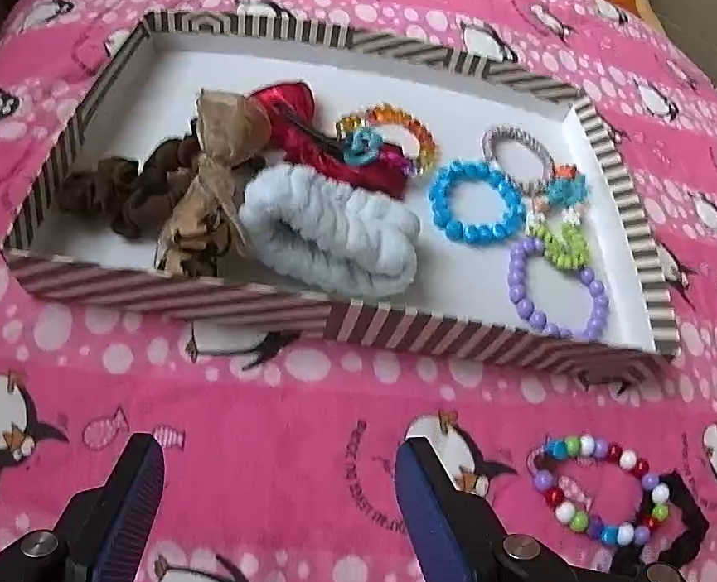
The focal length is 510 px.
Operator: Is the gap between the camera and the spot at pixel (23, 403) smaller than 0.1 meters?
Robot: No.
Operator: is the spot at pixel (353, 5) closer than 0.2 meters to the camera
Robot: No.
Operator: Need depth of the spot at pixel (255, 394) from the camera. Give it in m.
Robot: Maybe 0.208 meters.
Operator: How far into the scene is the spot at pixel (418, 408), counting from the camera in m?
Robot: That's 0.219 meters.
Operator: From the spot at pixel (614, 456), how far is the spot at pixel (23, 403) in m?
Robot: Straight line: 0.277 meters.
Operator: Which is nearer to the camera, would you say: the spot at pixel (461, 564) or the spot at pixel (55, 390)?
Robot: Should be the spot at pixel (461, 564).
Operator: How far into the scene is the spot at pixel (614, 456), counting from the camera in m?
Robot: Somewhere near 0.221 meters.
